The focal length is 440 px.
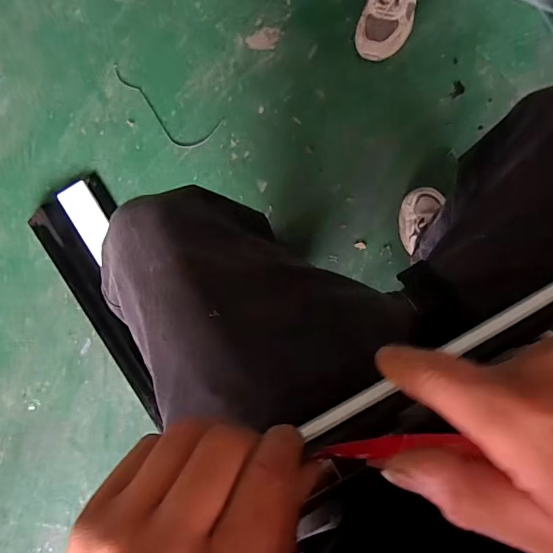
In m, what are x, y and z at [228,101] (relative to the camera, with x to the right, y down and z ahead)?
(-0.112, -0.404, 1.021)

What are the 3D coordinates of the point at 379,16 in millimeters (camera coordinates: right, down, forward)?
(207, -524, 892)

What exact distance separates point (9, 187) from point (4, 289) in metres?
0.262

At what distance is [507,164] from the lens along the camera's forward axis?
0.453 m

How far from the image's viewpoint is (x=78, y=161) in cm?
109.7

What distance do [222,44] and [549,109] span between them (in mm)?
781

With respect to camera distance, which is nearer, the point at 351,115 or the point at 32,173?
the point at 351,115

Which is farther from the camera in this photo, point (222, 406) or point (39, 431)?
point (39, 431)

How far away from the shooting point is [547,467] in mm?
132

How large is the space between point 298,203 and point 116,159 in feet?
1.521

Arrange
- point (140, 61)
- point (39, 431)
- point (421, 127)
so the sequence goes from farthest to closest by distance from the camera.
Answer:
1. point (39, 431)
2. point (140, 61)
3. point (421, 127)

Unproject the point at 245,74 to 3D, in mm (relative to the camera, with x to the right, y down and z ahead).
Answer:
(-71, -462, 1012)

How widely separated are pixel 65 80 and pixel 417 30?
32.57 inches

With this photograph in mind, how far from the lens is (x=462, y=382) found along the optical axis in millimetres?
161

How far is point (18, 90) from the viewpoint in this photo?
110.2 cm

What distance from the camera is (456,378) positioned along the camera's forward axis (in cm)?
16.4

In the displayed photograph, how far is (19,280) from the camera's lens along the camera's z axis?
3.751ft

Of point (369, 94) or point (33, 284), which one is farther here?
point (33, 284)

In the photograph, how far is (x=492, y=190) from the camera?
17.76 inches

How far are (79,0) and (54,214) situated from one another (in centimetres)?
51.8

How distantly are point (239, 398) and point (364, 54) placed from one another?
0.829 meters

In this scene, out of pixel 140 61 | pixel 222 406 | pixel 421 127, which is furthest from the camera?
pixel 140 61

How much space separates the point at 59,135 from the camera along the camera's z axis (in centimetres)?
109.9
